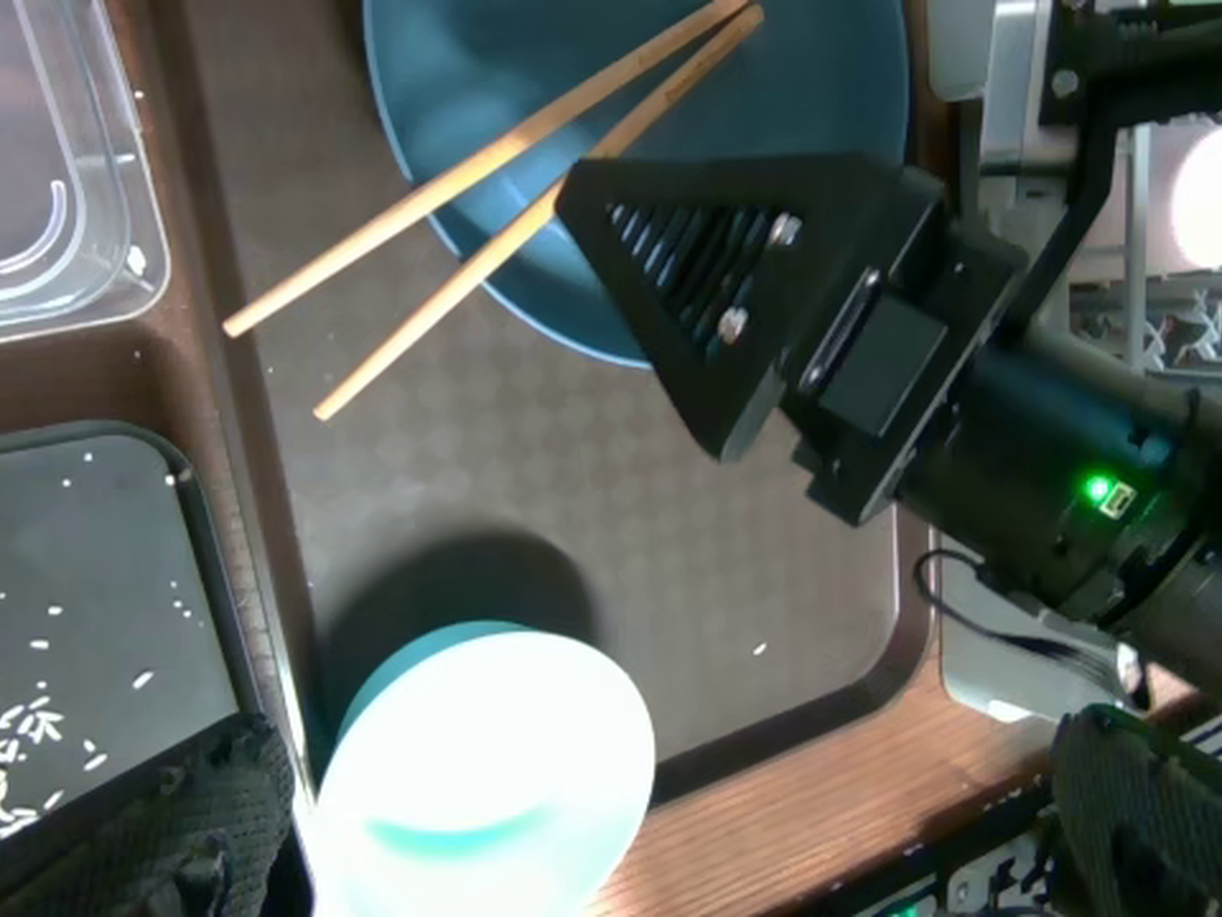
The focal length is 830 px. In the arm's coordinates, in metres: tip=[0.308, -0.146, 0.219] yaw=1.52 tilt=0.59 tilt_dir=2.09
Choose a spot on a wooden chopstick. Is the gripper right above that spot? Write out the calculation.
Wooden chopstick: pixel (510, 240)
Where the gripper would land: (347, 466)
Offset right in the image: about 0.042 m
Offset up in the image: about 0.075 m
Image right, in the arm's axes = (cos(yaw), sin(yaw)) = (cos(1.52), sin(1.52)) = (0.051, 0.999)
Image up, in the arm's axes = (-sin(yaw), cos(yaw)) = (-0.999, 0.051)
Move = offset right * image right + offset up * image up = 0.042 * (0.051, 0.999) + 0.075 * (-0.999, 0.051) = (-0.073, 0.046) m
Target = tip + move = (0.308, -0.146) + (-0.073, 0.046) = (0.235, -0.100) m
Distance to move = sqrt((-0.073)^2 + 0.046^2) = 0.086 m
Lined up (within 0.02 m)? 0.086 >= 0.02, so no
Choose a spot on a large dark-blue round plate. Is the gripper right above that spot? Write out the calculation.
Large dark-blue round plate: pixel (474, 59)
Where the gripper would land: (347, 466)
Offset right in the image: about 0.048 m
Offset up in the image: about 0.142 m
Image right, in the arm's axes = (cos(yaw), sin(yaw)) = (cos(1.52), sin(1.52)) = (0.051, 0.999)
Image up, in the arm's axes = (-sin(yaw), cos(yaw)) = (-0.999, 0.051)
Move = offset right * image right + offset up * image up = 0.048 * (0.051, 0.999) + 0.142 * (-0.999, 0.051) = (-0.139, 0.055) m
Target = tip + move = (0.308, -0.146) + (-0.139, 0.055) = (0.169, -0.091) m
Distance to move = sqrt((-0.139)^2 + 0.055^2) = 0.149 m
Lined up (within 0.02 m)? 0.149 >= 0.02, so no
